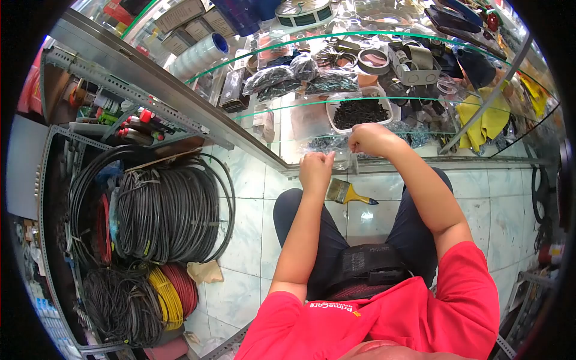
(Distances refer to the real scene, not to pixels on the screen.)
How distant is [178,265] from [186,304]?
277mm

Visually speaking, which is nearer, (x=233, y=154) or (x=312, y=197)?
(x=312, y=197)

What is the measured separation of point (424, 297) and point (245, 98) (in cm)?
52.0

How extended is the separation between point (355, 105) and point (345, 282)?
17.92 inches

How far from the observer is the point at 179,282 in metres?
0.89

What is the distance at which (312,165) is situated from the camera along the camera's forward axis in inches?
16.18

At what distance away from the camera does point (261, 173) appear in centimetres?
97.6

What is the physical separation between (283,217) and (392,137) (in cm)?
32.4

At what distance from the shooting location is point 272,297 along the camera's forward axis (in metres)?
0.30

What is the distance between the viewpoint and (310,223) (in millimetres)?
381

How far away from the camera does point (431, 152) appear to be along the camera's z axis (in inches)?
22.17

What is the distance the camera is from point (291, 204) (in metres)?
0.48

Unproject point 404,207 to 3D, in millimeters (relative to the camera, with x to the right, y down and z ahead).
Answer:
(279, 55, 393)

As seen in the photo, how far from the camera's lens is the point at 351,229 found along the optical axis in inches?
29.25

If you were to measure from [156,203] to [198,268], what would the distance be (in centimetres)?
47.5

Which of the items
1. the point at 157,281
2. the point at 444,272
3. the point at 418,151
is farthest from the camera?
the point at 157,281

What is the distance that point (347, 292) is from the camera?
1.069ft

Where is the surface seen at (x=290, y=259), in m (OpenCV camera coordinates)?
(0.000, 0.154, 0.361)

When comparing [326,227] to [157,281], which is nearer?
[326,227]

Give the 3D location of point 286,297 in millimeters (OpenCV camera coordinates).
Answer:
(-7, 206, 294)

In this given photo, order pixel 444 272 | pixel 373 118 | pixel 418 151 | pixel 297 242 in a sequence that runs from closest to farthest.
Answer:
pixel 444 272 < pixel 297 242 < pixel 373 118 < pixel 418 151

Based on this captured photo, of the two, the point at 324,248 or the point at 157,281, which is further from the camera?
the point at 157,281

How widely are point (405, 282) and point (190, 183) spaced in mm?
1059
